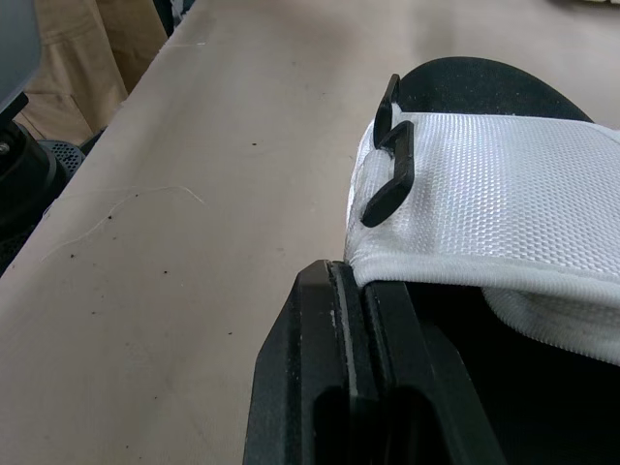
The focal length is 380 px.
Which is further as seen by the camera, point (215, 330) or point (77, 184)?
point (77, 184)

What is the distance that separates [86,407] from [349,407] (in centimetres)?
7.8

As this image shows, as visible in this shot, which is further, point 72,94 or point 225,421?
point 72,94

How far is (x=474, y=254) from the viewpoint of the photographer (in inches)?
2.70

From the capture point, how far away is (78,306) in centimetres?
11.4

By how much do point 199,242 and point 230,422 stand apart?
5.9 centimetres

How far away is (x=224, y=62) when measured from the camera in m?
0.198

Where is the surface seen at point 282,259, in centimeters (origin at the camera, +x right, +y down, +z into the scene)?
(-1.0, 0.8, 12.3)

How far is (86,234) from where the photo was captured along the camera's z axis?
0.130m

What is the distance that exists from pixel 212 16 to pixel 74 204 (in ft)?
0.506

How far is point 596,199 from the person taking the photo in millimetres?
78

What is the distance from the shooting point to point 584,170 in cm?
8.6

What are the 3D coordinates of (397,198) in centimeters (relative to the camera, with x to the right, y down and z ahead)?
(1.8, -0.7, 7.8)

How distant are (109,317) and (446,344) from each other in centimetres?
9.6

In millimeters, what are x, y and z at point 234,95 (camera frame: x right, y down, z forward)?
(-37, -67, 180)

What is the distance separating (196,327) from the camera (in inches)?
4.31

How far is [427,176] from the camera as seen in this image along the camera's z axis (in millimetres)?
86

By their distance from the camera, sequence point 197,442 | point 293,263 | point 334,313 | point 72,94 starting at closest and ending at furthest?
1. point 334,313
2. point 197,442
3. point 293,263
4. point 72,94

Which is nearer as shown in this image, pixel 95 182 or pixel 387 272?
pixel 387 272

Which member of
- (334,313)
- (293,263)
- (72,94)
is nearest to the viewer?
(334,313)

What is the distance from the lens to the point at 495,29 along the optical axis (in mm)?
220

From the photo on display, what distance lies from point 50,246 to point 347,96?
0.449 ft

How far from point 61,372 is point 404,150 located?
0.354 ft
